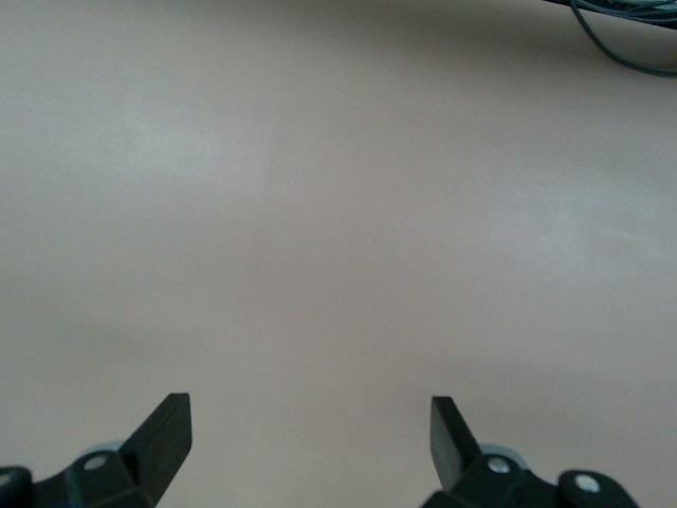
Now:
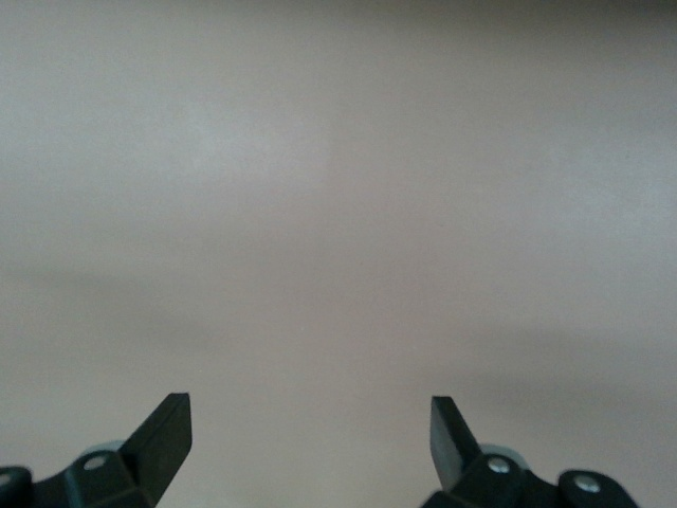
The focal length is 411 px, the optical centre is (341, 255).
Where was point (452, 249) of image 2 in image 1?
[381, 259]
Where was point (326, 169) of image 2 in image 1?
[264, 175]
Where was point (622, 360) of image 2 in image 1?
[532, 371]
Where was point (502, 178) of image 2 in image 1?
[431, 195]
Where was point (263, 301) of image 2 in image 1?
[194, 301]
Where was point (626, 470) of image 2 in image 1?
hidden
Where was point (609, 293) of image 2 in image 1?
[523, 309]
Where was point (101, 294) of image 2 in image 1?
[18, 287]
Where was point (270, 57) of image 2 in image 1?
[216, 62]
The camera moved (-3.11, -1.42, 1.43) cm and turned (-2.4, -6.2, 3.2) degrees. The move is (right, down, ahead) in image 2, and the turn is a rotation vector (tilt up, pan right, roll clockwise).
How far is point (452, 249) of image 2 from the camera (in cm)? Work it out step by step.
Match in image 1: (381, 259)
Lens distortion: small
With the camera's turn undone = (381, 259) rotated by (2.4, 6.2, -3.2) degrees = (426, 238)
Shift in x = 426 - 452 = -26 px
Pixels from centre = 426 - 341 = 85 px
Depth = (focal length · move right - pixels from centre · move ahead) / shift = (411 · (-3.11) - 85 · 1.43) / (-26) = (-1278.21 - 121.55) / (-26) = -1399.76 / (-26) = 53.8 cm
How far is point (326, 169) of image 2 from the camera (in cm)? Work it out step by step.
Match in image 1: (264, 175)
Lens distortion: small
With the camera's turn undone = (264, 175) rotated by (2.4, 6.2, -3.2) degrees = (304, 161)
Shift in x = 304 - 326 = -22 px
Pixels from centre = 304 - 341 = -37 px
Depth = (focal length · move right - pixels from centre · move ahead) / shift = (411 · (-3.11) - (-37) · 1.43) / (-22) = (-1278.21 - (-52.91)) / (-22) = -1225.3 / (-22) = 55.7 cm
